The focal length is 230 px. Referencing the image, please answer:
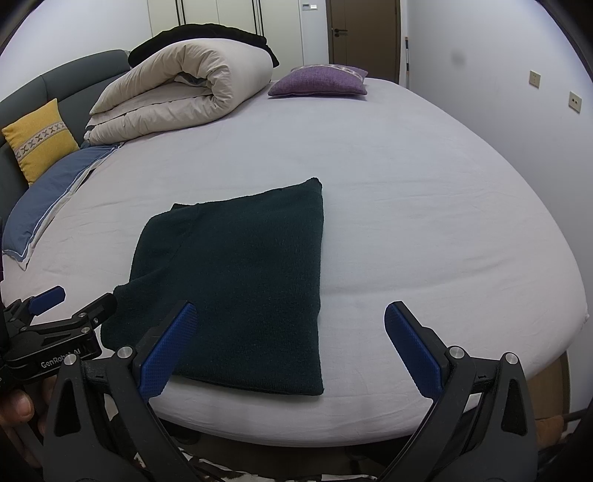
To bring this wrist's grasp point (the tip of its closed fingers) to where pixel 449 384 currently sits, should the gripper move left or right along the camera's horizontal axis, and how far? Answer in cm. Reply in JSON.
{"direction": "right", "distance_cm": 4.8}

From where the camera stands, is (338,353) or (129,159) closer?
(338,353)

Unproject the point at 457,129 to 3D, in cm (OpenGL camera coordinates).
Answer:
(53.0, 35.4, -52.8)

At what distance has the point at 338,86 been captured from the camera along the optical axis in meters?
0.72

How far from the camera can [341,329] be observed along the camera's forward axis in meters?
0.21

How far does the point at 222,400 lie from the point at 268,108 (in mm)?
812

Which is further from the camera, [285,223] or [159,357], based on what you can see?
[285,223]

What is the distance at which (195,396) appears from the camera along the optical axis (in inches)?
6.57

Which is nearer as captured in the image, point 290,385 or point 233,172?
point 290,385

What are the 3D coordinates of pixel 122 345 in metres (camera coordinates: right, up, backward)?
(-0.170, -0.105, -0.172)

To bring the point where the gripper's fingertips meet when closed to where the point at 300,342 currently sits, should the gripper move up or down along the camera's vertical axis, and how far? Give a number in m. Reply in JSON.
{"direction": "down", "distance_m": 0.048}

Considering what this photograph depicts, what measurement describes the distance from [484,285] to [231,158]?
517 millimetres

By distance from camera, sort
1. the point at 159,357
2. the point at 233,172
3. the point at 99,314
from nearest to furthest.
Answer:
the point at 159,357, the point at 99,314, the point at 233,172

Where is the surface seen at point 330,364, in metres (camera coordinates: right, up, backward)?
(0.036, -0.110, -0.185)

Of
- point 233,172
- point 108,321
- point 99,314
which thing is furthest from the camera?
point 233,172

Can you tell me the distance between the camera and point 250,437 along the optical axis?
143mm

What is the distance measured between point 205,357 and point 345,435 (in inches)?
5.42

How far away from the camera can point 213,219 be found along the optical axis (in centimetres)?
29.1

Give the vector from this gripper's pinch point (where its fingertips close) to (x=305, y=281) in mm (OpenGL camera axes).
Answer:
(14, -1, -86)

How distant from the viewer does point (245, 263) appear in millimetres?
233

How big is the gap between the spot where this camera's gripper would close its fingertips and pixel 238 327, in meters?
0.08

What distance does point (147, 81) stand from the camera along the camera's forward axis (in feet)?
1.95

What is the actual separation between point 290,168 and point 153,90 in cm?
74.5

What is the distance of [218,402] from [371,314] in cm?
17.1

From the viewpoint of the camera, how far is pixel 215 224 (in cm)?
28.3

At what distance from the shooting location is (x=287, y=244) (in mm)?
244

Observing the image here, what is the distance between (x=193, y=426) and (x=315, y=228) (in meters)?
0.25
